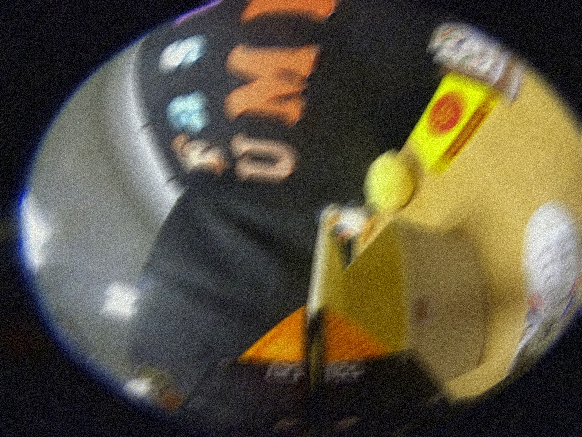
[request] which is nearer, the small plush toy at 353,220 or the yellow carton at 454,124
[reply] The yellow carton.
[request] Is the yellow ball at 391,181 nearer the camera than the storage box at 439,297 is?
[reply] Nope.
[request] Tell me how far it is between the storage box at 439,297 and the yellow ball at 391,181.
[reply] Roughly 372 mm.
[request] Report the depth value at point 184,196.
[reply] Roughly 1358 mm.
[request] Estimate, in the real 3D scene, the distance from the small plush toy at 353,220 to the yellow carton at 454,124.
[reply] Roughly 515 mm.
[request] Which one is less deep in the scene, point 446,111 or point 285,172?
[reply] Point 446,111.
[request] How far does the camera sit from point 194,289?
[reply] Roughly 1019 mm.
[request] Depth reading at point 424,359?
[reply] Roughly 104 mm.
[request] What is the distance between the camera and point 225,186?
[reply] Roughly 1220 mm.
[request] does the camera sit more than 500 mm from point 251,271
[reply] Yep.
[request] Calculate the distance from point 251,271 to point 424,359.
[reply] Roughly 1103 mm.
